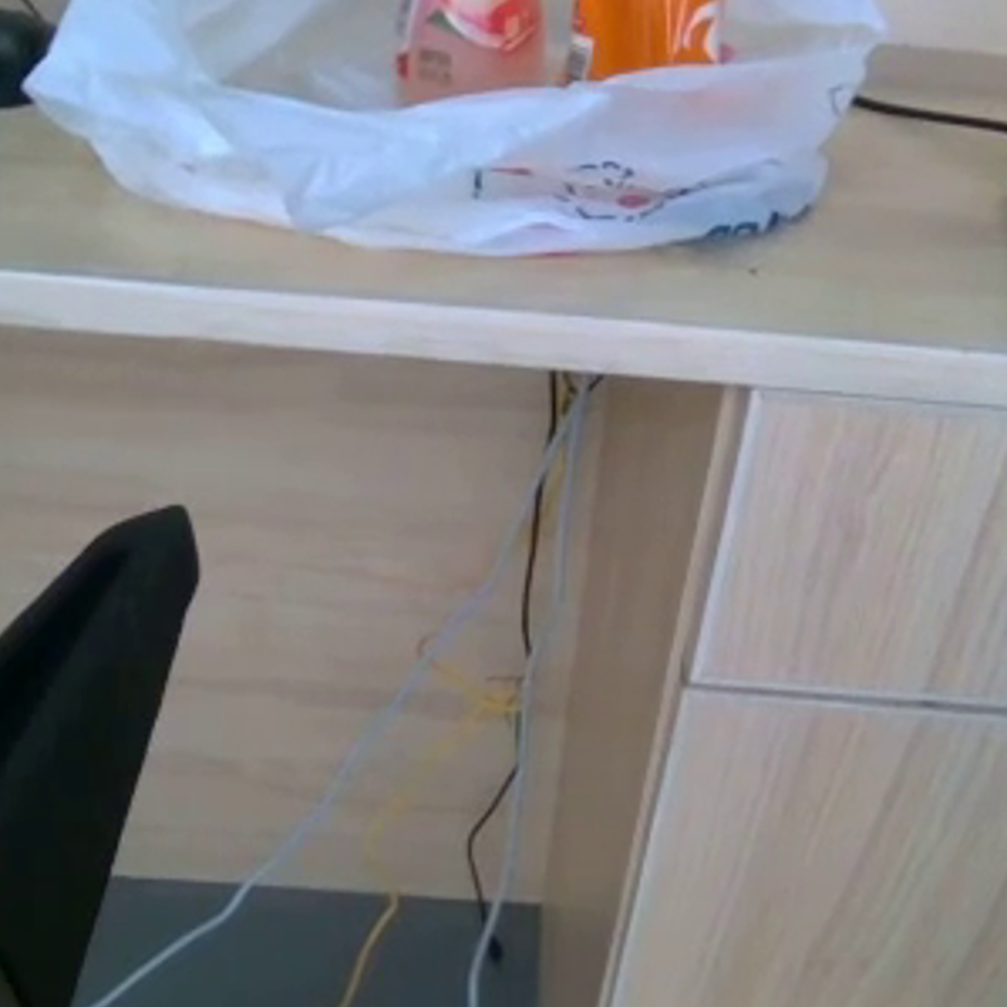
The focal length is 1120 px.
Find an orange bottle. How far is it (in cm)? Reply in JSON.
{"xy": [631, 11], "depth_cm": 41.8}
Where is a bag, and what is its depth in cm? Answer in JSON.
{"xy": [311, 166], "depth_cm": 30.7}
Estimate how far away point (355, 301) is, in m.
0.352
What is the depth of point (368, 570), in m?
1.023
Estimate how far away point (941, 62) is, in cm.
75.1
